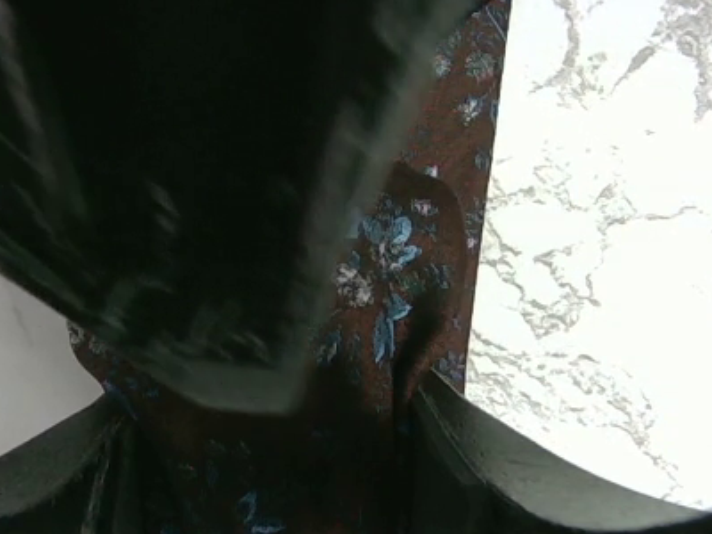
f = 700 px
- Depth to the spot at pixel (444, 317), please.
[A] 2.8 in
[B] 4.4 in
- [B] 4.4 in
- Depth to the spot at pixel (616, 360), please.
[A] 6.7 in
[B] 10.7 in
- [A] 6.7 in
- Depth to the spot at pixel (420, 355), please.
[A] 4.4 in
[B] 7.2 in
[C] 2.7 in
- [A] 4.4 in
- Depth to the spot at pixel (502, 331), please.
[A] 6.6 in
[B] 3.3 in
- [A] 6.6 in
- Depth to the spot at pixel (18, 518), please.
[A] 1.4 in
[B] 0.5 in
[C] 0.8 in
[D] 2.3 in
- [D] 2.3 in
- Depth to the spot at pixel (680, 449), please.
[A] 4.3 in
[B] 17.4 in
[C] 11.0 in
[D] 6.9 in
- [D] 6.9 in
